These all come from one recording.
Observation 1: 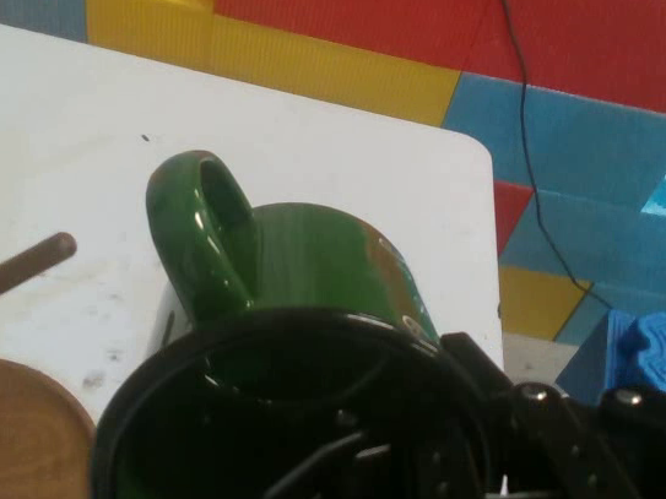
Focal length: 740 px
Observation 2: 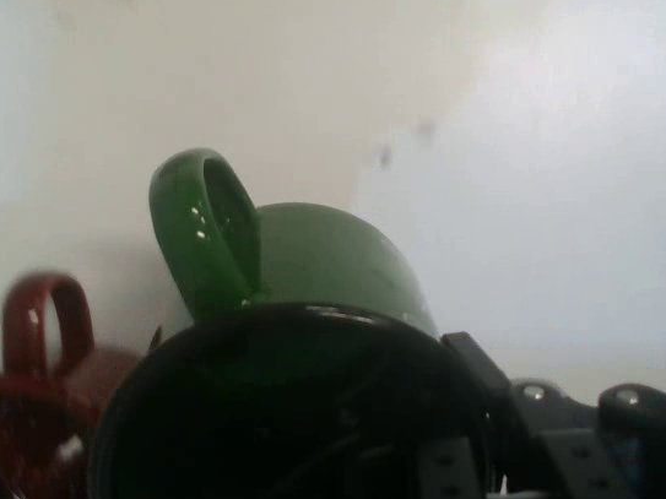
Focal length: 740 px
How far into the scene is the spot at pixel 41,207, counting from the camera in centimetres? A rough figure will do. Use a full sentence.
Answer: Relative to the camera, the spot at pixel 41,207 sits at a depth of 31 cm.
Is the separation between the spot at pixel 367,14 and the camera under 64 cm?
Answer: yes
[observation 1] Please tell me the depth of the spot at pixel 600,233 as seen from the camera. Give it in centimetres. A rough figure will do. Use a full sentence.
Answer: The distance from the camera to the spot at pixel 600,233 comes out to 106 cm.
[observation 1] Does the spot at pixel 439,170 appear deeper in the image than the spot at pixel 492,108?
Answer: no
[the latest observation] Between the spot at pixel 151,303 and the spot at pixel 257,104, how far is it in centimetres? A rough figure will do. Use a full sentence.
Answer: The vector from the spot at pixel 257,104 to the spot at pixel 151,303 has a length of 10 cm.
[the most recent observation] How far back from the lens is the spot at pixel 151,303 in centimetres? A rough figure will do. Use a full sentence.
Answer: The spot at pixel 151,303 is at a depth of 32 cm.
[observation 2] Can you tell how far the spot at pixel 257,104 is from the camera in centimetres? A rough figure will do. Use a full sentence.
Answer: The camera is separated from the spot at pixel 257,104 by 32 cm.
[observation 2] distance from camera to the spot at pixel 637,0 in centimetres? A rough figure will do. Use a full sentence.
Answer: From the lens, the spot at pixel 637,0 is about 32 cm away.
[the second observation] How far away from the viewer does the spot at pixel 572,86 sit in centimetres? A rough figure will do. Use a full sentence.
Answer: The spot at pixel 572,86 has a depth from the camera of 32 cm.
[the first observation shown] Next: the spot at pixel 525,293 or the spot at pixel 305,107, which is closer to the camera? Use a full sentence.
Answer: Between the spot at pixel 525,293 and the spot at pixel 305,107, the one closer to the camera is the spot at pixel 305,107.
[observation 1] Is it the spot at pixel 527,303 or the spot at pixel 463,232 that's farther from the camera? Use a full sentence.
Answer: Between the spot at pixel 527,303 and the spot at pixel 463,232, the one lying at greater depth is the spot at pixel 527,303.
